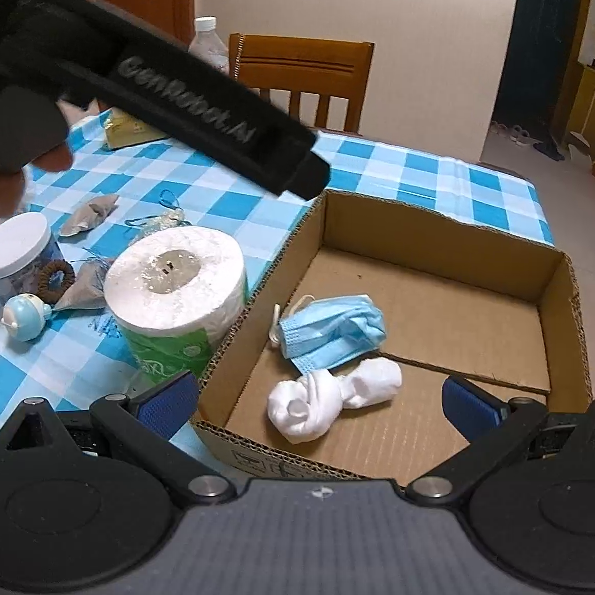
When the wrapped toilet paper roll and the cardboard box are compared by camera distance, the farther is the cardboard box.
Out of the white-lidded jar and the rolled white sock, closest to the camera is the rolled white sock.
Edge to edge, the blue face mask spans 0.05 metres.
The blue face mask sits 0.28 metres from the camera.
